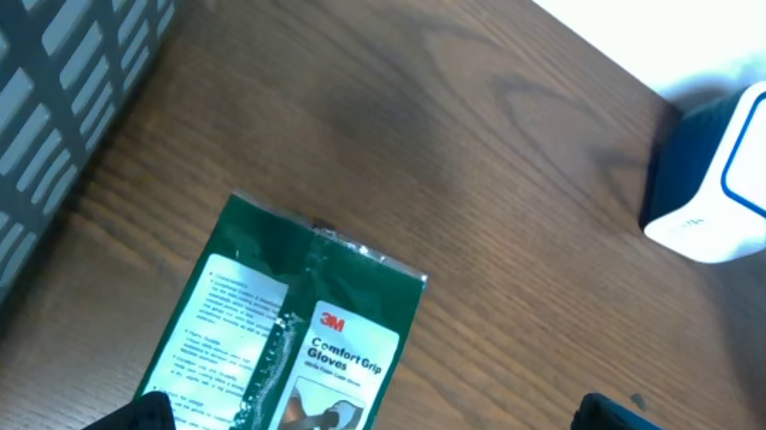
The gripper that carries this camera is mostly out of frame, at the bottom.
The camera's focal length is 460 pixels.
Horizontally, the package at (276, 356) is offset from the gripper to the left.
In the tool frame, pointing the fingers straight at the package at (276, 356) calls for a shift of 53mm left and 97mm down.
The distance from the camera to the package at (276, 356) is 266mm.
